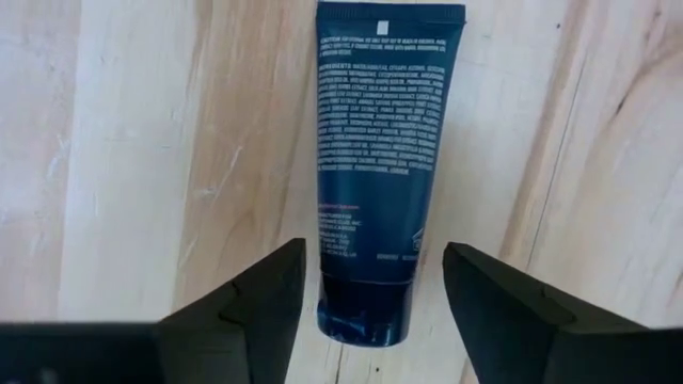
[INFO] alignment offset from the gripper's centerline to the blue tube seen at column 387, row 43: right by 0.2cm; up by 6.1cm
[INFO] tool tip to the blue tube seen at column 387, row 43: 6.2cm
